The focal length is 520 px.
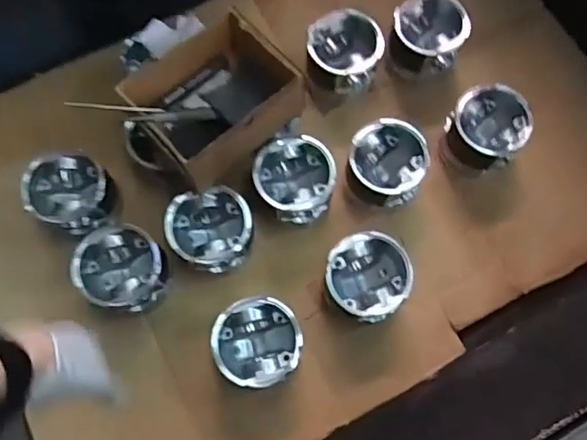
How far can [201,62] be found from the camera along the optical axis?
2.399 feet

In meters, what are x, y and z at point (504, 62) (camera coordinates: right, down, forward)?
(0.362, -0.269, 0.898)

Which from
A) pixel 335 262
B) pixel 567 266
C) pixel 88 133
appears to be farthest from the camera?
pixel 88 133

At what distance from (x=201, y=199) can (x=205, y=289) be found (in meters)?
0.14

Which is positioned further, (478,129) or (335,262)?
(478,129)

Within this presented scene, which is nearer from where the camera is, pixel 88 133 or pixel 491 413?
pixel 491 413

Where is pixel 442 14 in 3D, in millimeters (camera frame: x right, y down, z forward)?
(236, -325, 827)

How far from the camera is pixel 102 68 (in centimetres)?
87.8

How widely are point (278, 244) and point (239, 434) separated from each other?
27.9 cm

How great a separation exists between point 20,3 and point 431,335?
0.85 meters

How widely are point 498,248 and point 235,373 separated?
43.4 cm

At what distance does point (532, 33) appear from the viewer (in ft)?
2.96

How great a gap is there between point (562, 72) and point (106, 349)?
2.753ft

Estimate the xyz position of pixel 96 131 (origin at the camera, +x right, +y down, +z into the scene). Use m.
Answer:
(-0.336, -0.150, 0.892)

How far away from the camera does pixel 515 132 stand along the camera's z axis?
2.505 ft

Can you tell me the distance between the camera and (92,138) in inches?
35.10

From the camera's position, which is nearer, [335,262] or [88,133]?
[335,262]

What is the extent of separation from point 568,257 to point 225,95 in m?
0.56

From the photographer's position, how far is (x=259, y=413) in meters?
0.74

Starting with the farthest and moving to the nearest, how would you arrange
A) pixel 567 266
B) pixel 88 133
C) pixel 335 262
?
pixel 88 133 > pixel 567 266 > pixel 335 262

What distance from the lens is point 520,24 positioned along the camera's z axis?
91.0 centimetres

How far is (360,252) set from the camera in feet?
2.34

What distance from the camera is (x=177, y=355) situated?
761 mm
